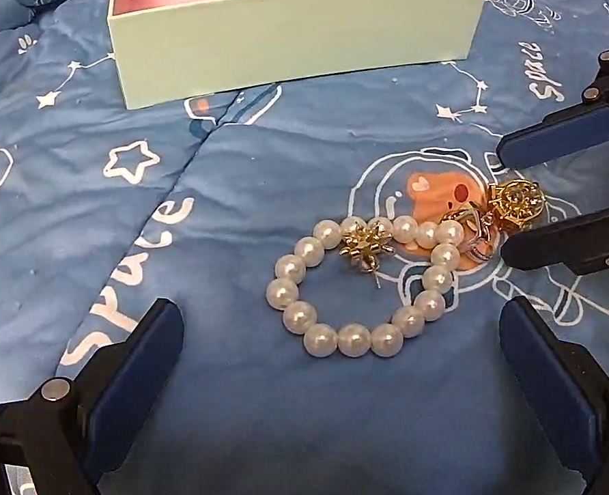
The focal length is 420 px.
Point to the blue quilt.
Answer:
[20,220]

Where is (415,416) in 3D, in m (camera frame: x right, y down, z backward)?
(0.029, 0.046, -0.104)

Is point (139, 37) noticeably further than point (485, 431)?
Yes

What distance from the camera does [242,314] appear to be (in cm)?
12.2

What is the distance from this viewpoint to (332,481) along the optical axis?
0.093m

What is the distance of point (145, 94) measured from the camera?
17.5cm

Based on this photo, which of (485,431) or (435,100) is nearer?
(485,431)

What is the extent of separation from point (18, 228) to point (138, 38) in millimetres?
92

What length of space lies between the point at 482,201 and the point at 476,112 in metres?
0.065

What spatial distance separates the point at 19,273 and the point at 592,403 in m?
0.162

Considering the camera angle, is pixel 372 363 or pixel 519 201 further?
pixel 519 201

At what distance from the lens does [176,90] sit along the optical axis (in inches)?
7.08

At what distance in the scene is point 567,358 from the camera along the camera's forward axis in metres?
0.078

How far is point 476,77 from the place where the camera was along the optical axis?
21.1 cm

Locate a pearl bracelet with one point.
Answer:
[364,285]

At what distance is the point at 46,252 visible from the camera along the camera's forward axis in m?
0.126

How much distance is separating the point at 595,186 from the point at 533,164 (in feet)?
0.138

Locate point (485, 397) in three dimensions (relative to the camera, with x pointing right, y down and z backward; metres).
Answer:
(0.050, 0.044, -0.106)

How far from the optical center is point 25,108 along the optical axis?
16.5cm

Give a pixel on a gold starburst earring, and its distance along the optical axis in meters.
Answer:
(366, 249), 0.136 meters
